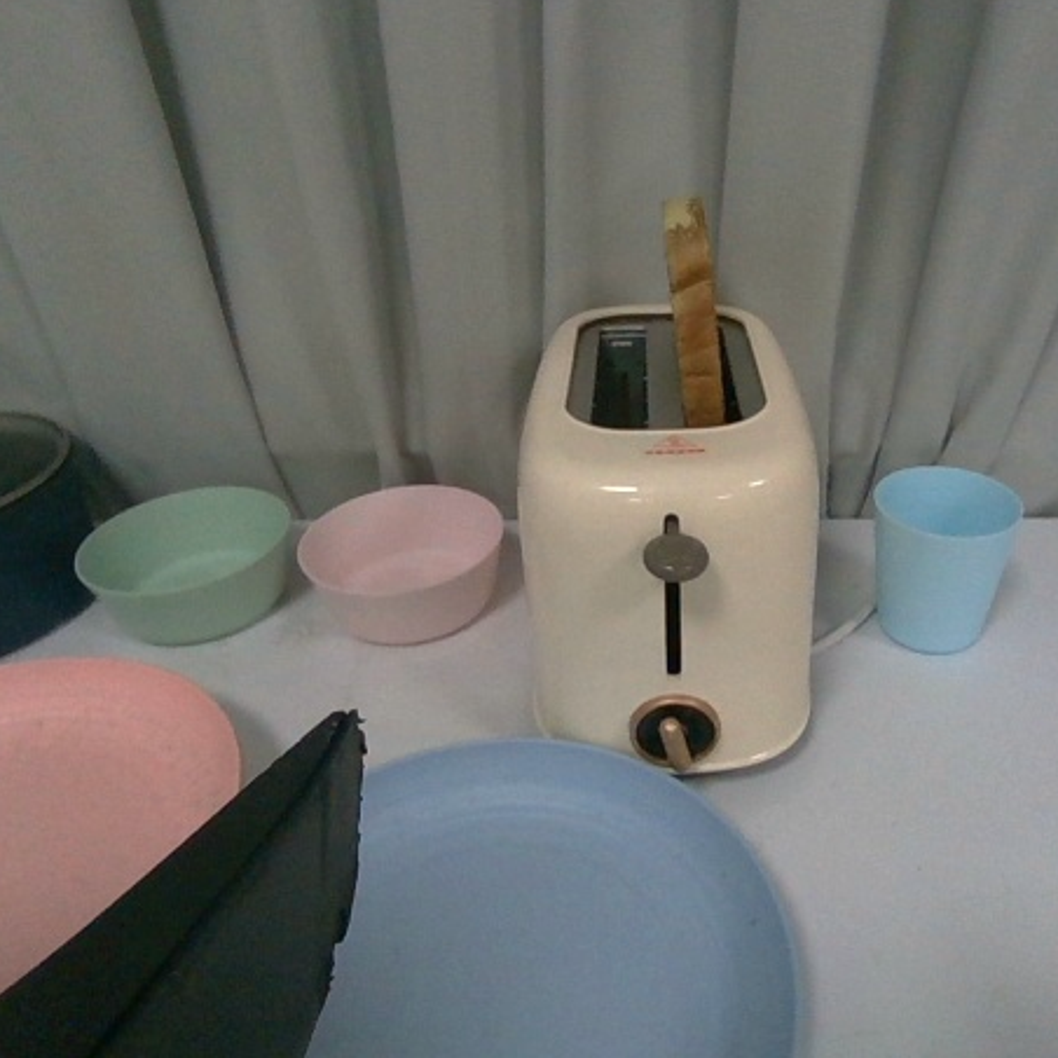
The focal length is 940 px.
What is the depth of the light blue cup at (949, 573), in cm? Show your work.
Actual size ≈ 10.1 cm
Endpoints: (949, 469), (949, 651)
Size in the image = 651 − 469 = 182 px
Distance from the camera = focal length × actual size ÷ size in the image = 940 × 10.1 ÷ 182 = 52.2 cm
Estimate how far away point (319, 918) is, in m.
0.089
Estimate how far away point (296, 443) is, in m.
0.599
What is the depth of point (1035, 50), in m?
0.441
